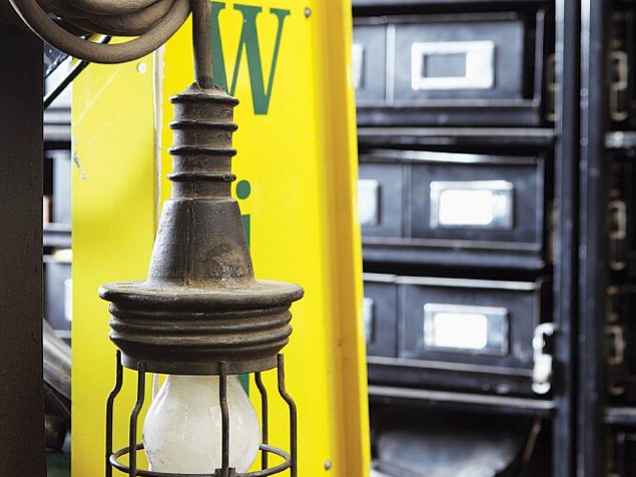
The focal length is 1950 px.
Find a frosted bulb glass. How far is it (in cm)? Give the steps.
Position in the image: (199, 429)
Opposite edges: (145, 445), (255, 413)
Size in the image = sqrt((255 - 145)^2 + (445 - 413)^2) = 115 px
Actual size: about 6.0 cm
Distance from the camera = focal length * actual size / size in the image = 1950 * 6.0 / 115 = 101.7 cm
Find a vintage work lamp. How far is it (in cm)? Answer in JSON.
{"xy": [199, 395], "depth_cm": 101.8}
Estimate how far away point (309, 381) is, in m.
1.58
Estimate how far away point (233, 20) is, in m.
1.52
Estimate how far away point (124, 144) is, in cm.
140.7
